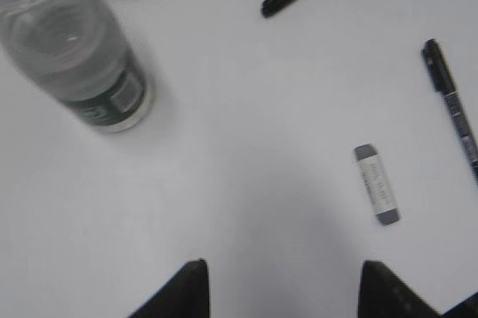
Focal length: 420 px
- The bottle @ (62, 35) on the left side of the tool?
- Yes
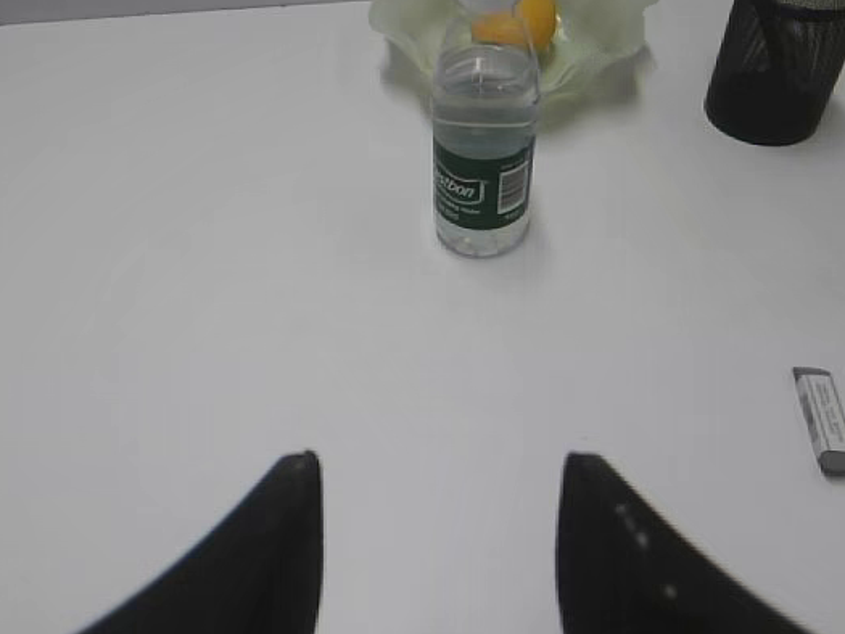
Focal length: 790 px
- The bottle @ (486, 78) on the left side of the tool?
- No
